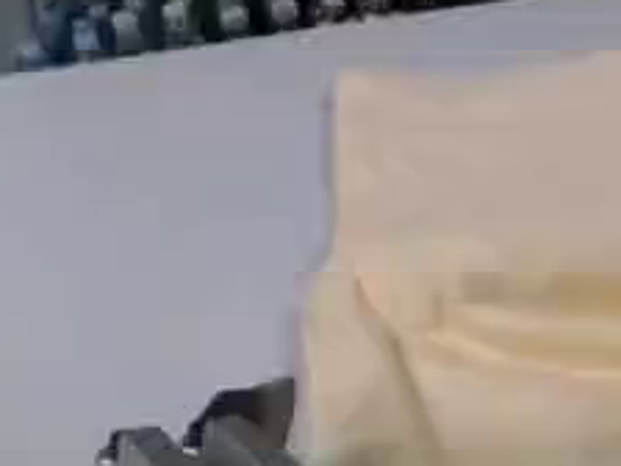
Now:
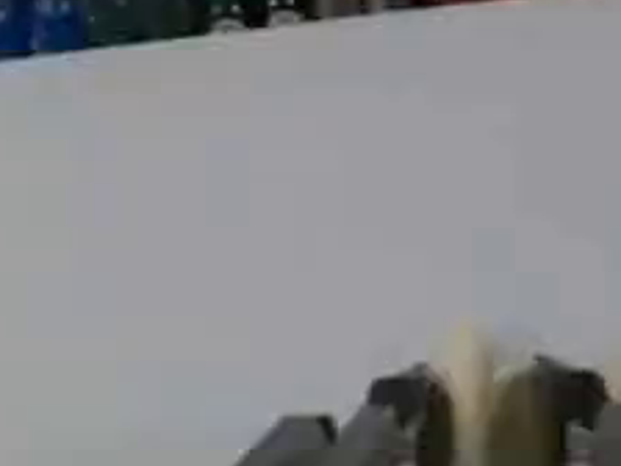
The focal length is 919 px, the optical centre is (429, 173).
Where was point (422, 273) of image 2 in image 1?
[398, 159]
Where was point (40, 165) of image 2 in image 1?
[133, 118]
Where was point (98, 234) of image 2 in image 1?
[180, 151]
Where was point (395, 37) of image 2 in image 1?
[385, 41]
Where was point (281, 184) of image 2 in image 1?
[302, 120]
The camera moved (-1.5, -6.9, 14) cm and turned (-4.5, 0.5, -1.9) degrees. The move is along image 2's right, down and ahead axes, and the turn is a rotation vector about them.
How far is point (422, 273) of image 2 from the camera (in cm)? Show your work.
Match in image 1: (398, 159)
Lens distortion: small
Corrected for the turn = (398, 159) rotated by (4.5, -0.5, 1.9) degrees = (391, 85)
Parallax in y = 85 - 273 = -188 px
Pixels from centre = 85 - 173 = -88 px
Depth = (focal length · move down - pixels from centre · move ahead) / parallax = (919 · (-6.9) - (-88) · 14) / (-188) = (-6341.1 - (-1232)) / (-188) = -5109.1 / (-188) = 27.2 cm
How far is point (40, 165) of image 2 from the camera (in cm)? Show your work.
Match in image 1: (133, 118)
Lens distortion: small
Corrected for the turn = (133, 118) rotated by (4.5, -0.5, 1.9) degrees = (125, 35)
Parallax in y = 35 - 165 = -130 px
Pixels from centre = 35 - 173 = -138 px
Depth = (focal length · move down - pixels from centre · move ahead) / parallax = (919 · (-6.9) - (-138) · 14) / (-130) = (-6341.1 - (-1932)) / (-130) = -4409.1 / (-130) = 33.9 cm
